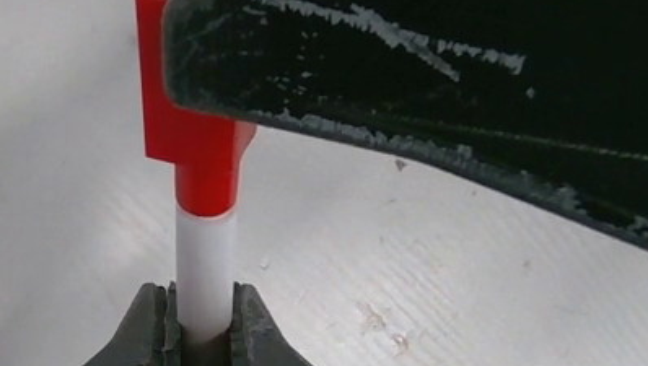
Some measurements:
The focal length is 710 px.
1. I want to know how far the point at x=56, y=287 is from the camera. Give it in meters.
Approximately 0.21 meters
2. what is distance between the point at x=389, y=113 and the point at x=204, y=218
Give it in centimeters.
Approximately 4 centimeters
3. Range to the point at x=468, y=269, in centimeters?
Approximately 26 centimeters
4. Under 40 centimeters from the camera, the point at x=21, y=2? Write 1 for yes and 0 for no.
1
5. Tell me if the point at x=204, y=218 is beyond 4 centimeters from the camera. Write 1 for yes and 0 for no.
1
